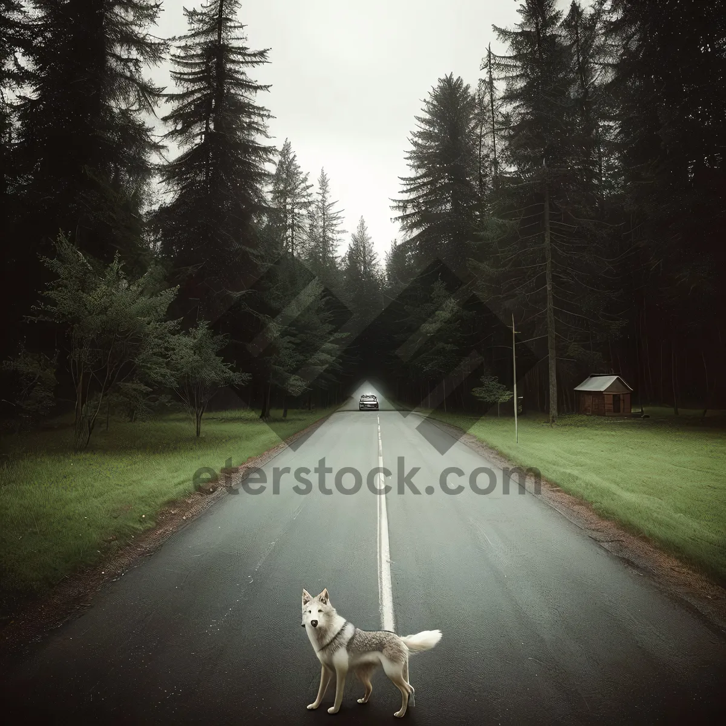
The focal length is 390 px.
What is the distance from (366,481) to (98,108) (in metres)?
18.0

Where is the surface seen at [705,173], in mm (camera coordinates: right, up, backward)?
(15422, 8550, -17750)

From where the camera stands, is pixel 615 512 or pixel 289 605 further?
pixel 615 512

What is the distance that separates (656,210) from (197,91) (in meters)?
23.3

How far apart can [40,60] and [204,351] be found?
476 inches

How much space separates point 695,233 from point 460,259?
1563cm

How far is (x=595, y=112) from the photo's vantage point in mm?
27594

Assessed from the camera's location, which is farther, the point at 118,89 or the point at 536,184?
the point at 536,184

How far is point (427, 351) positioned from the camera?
105 feet

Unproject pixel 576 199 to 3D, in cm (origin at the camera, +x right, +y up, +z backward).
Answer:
(1223, 936, -2252)

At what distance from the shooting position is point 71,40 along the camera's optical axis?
15328 millimetres

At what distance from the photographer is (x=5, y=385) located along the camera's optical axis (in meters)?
15.5

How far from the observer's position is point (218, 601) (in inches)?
177

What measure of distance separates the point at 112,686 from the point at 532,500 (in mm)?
7834

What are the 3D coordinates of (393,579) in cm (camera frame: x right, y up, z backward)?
(39, -276, -502)

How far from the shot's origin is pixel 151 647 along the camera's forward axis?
3670 millimetres

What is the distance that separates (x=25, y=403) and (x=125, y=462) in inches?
218

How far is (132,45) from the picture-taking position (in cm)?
1675

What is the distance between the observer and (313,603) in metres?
2.69

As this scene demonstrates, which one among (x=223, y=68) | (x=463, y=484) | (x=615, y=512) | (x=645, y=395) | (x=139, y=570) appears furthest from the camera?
(x=645, y=395)

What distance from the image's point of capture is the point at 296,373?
28.0 metres

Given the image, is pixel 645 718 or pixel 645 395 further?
pixel 645 395

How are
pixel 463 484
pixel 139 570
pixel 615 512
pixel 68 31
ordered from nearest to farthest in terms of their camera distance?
pixel 139 570 → pixel 615 512 → pixel 463 484 → pixel 68 31
